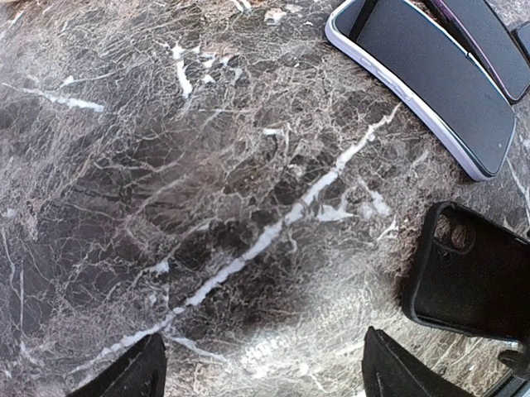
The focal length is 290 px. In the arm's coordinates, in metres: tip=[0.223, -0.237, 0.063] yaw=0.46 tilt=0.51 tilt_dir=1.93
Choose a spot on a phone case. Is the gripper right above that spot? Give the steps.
Phone case: pixel (466, 287)
Where the gripper would land: (258, 309)
Error right in the image: about 0.135 m
Error up in the image: about 0.000 m
Image right, in the arm's axes = (cos(yaw), sin(yaw)) = (cos(0.46), sin(0.46)) = (0.896, 0.444)
Image up, in the arm's axes = (-sin(yaw), cos(yaw)) = (-0.444, 0.896)
Move = error right * image right + error up * image up = 0.135 * (0.896, 0.444) + 0.000 * (-0.444, 0.896) = (0.121, 0.060) m
Goal = tip + move = (0.223, -0.237) + (0.121, 0.060) = (0.344, -0.177) m
Distance to move = sqrt(0.121^2 + 0.060^2) = 0.135 m
Lined up (within 0.02 m)? 0.135 >= 0.02, so no
